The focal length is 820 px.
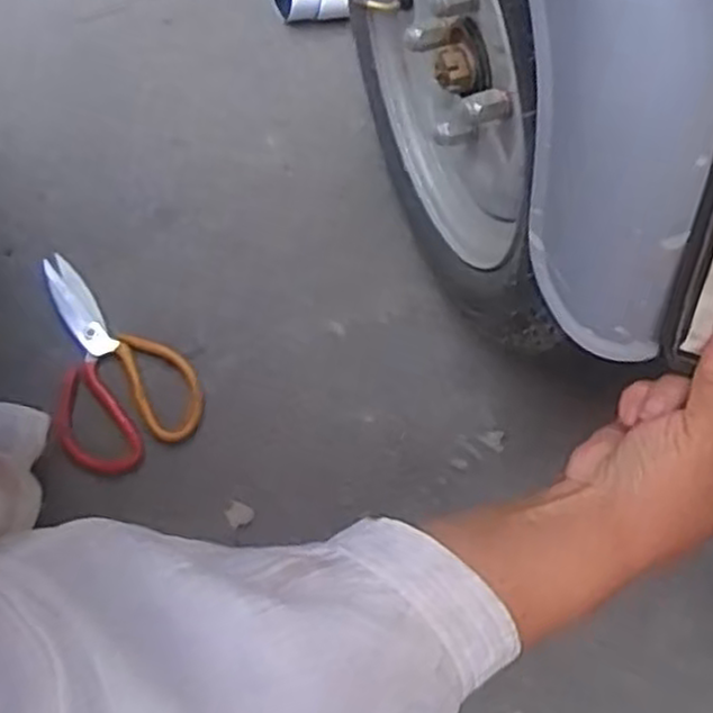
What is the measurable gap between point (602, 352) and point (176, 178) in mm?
494

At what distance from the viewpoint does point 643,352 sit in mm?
423

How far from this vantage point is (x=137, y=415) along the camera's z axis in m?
0.692

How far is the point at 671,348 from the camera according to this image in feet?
1.353

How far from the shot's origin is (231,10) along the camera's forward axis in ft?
2.889

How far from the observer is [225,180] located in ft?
2.574

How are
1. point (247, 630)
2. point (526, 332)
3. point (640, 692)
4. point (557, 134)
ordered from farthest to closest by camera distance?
point (640, 692), point (526, 332), point (557, 134), point (247, 630)

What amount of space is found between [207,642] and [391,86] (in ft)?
1.685

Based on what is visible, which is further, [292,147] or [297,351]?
[292,147]

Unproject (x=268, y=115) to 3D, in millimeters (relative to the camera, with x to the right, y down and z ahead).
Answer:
(-90, -246, 819)

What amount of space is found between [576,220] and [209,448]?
0.395 meters

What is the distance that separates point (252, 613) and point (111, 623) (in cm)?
5.4

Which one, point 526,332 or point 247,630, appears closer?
point 247,630

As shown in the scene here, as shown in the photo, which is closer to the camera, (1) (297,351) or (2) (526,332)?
(2) (526,332)

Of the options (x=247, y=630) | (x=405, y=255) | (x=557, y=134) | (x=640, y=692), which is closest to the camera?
(x=247, y=630)

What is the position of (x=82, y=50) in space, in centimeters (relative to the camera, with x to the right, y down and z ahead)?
(-29.8, -33.4, 86.4)

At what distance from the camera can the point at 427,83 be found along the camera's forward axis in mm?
676

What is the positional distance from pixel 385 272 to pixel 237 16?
0.356 metres

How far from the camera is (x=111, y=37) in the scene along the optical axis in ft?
2.851

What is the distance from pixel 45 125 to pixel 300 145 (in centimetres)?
26.2

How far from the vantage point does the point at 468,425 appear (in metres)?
0.694

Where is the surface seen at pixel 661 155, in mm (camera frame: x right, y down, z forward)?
(126, -83, 339)

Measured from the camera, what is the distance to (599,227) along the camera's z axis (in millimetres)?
385
